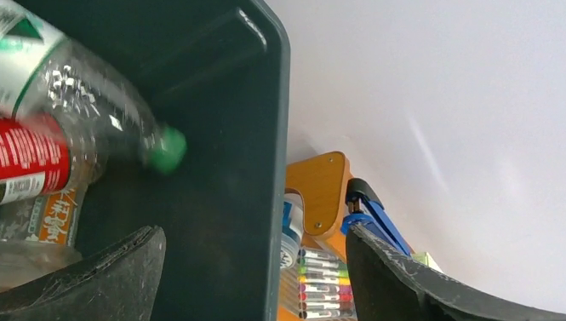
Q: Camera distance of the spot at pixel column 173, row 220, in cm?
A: The spot at pixel column 173, row 220 sits about 27.7 cm away.
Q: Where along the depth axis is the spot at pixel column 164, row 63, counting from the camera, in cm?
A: The camera is 31.7 cm from the spot at pixel column 164, row 63.
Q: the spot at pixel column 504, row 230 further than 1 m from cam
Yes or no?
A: no
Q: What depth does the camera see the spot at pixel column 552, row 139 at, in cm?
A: Roughly 38.5 cm from the viewpoint.
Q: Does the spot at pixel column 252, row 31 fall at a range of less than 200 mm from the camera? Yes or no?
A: no
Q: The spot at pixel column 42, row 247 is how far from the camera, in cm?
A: About 24.2 cm from the camera.
